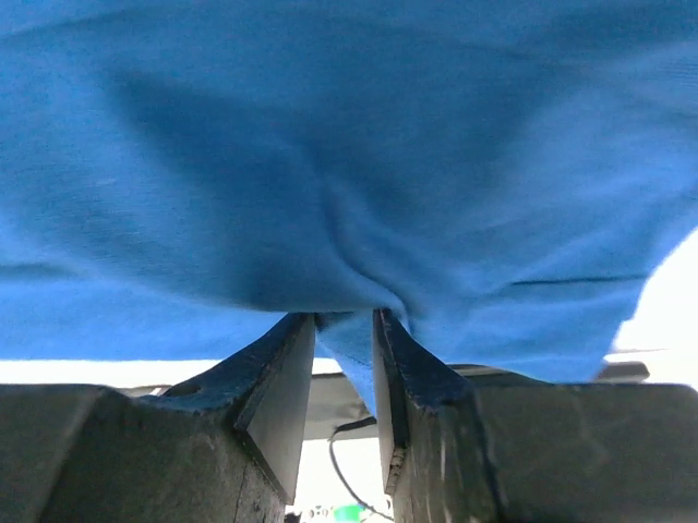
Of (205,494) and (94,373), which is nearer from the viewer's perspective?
(205,494)

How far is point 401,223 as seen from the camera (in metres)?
0.13

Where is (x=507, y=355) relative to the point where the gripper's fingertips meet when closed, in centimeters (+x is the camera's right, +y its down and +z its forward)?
(7.6, 2.7, 5.2)

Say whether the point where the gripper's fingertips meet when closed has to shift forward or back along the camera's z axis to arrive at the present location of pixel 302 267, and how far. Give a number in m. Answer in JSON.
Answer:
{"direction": "back", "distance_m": 0.023}

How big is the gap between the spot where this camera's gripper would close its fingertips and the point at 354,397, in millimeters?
136

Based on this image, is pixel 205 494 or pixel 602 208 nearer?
pixel 205 494

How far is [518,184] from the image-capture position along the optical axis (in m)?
0.12

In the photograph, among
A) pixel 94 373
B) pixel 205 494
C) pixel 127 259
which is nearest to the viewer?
pixel 205 494

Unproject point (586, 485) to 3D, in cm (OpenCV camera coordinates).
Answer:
(1.6, 1.6, 2.9)

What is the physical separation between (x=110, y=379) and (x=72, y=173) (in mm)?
157

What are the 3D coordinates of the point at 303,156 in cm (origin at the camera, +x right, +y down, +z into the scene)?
(-1.3, -2.4, 10.1)

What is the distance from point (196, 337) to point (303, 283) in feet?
0.22

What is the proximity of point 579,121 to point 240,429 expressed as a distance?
9.8 cm

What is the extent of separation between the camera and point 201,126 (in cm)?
9.0

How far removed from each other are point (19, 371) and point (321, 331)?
0.14m

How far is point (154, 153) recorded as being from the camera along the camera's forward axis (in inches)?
3.56

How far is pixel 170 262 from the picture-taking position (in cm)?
11.3

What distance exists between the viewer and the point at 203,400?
2.67 inches

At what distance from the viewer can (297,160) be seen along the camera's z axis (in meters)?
0.10

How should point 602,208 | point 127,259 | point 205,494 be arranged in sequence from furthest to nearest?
1. point 602,208
2. point 127,259
3. point 205,494

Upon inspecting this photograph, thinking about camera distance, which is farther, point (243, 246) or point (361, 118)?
point (243, 246)

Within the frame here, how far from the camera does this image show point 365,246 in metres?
0.13

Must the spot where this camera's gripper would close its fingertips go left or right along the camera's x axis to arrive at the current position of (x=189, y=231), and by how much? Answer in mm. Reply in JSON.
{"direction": "left", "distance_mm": 37}

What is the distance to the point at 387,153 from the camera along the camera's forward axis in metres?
0.10

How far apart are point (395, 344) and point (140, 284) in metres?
0.07

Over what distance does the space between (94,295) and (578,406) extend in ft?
0.49

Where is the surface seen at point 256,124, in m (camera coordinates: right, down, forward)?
(-0.022, -0.029, 0.093)
